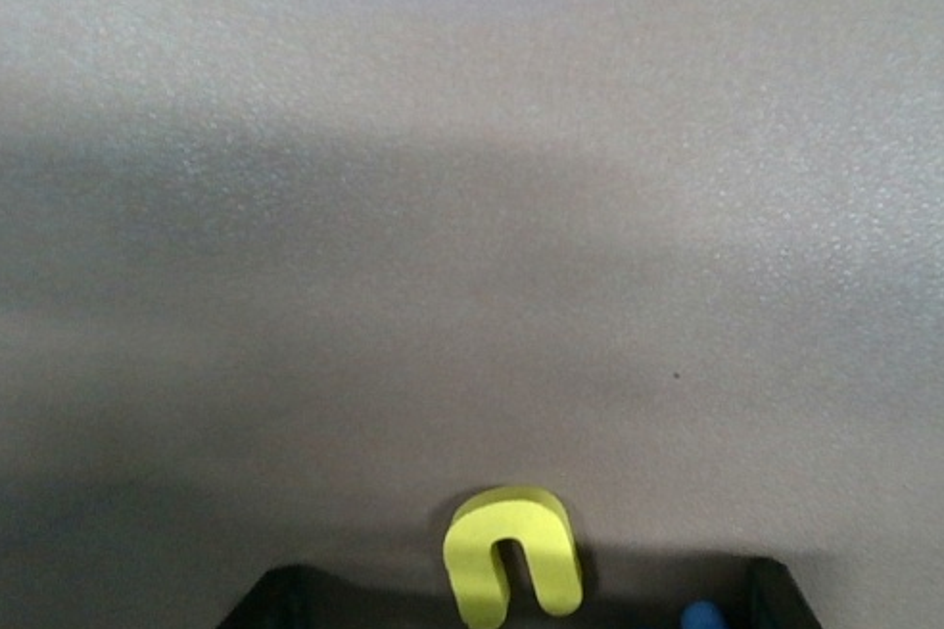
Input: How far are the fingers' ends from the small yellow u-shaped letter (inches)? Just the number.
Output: 1.4
